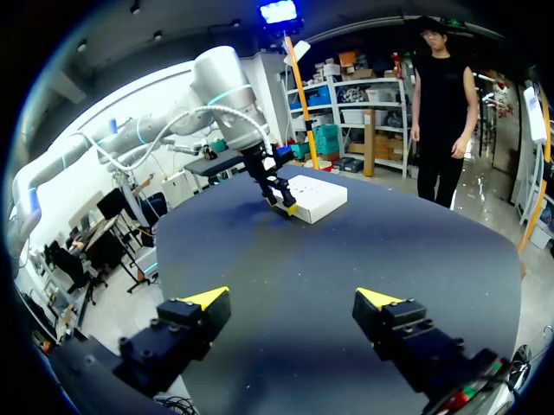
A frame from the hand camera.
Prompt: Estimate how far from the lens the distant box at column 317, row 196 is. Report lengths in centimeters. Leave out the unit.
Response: 47

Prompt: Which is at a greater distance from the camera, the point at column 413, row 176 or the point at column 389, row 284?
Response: point at column 413, row 176

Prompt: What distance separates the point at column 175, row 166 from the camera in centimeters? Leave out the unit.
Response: 251

